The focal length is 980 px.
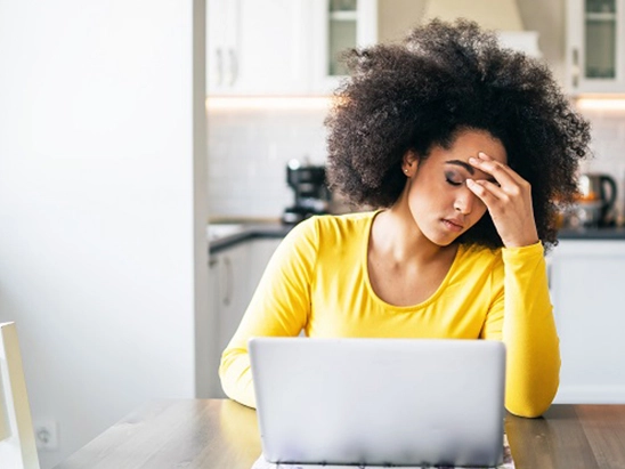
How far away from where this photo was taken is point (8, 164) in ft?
8.84

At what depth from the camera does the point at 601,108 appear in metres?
4.69

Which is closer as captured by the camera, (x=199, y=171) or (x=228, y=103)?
(x=199, y=171)

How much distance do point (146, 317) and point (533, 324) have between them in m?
1.41

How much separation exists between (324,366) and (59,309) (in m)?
1.73

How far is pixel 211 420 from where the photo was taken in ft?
4.96

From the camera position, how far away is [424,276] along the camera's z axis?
1825 mm

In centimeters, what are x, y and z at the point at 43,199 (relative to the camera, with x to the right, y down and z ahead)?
(-74, -10, 270)

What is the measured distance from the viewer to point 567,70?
4.43 meters

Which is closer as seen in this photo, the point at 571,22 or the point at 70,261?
the point at 70,261

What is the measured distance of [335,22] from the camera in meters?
4.48

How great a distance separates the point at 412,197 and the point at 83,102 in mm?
1257

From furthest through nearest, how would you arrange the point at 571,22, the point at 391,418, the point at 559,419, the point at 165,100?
the point at 571,22, the point at 165,100, the point at 559,419, the point at 391,418

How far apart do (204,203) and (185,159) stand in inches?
7.6

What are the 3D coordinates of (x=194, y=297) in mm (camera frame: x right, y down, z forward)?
(-324, 172, 2695)

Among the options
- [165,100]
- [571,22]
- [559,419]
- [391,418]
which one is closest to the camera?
[391,418]

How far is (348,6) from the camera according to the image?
4.47 meters

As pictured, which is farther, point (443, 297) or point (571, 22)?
point (571, 22)

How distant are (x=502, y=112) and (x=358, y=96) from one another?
0.26 m

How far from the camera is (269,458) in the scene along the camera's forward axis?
125 centimetres

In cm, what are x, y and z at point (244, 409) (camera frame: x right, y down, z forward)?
(-11, 28, 158)

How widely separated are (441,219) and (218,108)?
10.8 ft

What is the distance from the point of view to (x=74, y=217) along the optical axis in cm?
270
